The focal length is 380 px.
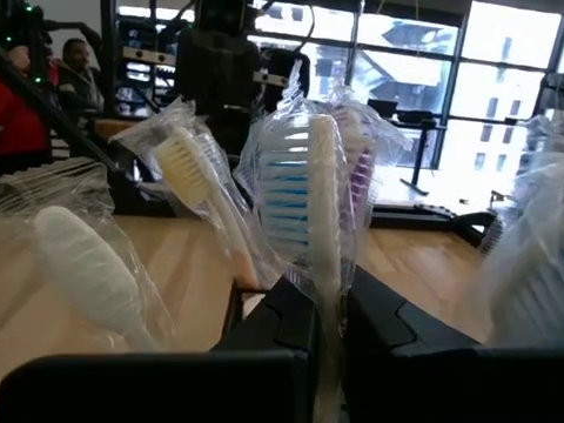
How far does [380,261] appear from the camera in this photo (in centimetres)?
48.2

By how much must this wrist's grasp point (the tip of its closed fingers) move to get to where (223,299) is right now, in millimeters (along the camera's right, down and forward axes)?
(-69, 66, 258)

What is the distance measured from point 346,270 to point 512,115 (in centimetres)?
530.5

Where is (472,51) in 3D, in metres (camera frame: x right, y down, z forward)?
(2.193, -1.840, 4.277)

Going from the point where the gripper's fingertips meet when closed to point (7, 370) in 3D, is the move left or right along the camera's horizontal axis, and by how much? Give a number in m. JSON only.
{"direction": "left", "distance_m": 0.197}

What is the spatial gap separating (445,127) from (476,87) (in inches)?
24.68

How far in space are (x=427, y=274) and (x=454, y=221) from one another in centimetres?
19.2

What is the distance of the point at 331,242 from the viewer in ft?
0.281

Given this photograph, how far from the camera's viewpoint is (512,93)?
440.3 centimetres

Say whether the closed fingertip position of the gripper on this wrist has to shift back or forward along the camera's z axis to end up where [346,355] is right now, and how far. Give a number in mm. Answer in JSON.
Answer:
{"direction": "back", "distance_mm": 23}

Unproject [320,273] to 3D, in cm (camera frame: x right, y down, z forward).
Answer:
(0.9, 1.4, 8.5)

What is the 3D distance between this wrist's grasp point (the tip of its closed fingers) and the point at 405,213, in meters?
0.568

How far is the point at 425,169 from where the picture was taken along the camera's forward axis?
4.532m

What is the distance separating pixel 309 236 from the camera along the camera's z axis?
0.288 ft

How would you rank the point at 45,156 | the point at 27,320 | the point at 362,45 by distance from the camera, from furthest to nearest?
the point at 362,45
the point at 45,156
the point at 27,320

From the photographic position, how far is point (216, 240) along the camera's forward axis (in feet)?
1.628

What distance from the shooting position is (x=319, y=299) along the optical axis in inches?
3.13

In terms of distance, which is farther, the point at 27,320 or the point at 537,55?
the point at 537,55

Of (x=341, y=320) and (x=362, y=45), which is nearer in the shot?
(x=341, y=320)

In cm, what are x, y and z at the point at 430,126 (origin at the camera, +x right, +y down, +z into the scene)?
(161.9, -92.7, 409.6)

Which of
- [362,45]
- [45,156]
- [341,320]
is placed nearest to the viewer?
[341,320]

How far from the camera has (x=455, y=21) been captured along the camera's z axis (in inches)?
164.24

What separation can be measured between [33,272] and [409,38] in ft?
15.185

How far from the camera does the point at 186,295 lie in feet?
1.208

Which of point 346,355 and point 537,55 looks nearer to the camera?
point 346,355

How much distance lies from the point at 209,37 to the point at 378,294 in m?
0.330

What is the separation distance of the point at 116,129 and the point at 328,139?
1.512m
